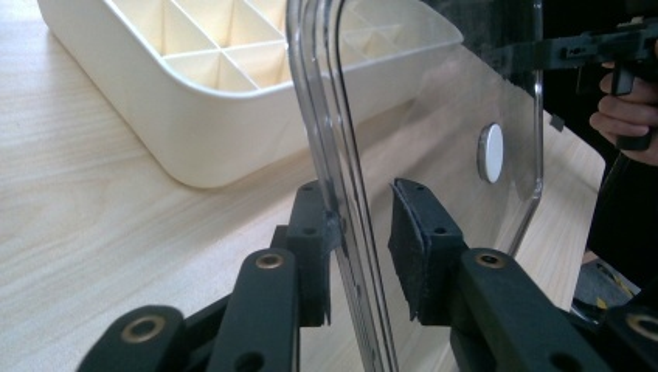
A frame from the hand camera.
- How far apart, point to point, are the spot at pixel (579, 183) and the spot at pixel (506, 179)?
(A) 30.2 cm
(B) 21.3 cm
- B
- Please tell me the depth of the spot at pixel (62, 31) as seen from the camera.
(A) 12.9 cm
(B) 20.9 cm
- B
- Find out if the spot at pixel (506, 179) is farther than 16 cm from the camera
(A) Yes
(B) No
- A
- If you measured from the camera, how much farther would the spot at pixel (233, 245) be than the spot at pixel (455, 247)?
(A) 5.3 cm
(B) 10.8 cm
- B
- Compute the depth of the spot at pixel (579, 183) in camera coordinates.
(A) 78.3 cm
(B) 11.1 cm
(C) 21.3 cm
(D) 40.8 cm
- D
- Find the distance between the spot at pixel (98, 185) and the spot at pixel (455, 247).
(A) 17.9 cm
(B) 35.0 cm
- A
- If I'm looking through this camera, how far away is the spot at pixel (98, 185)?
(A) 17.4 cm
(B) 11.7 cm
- A
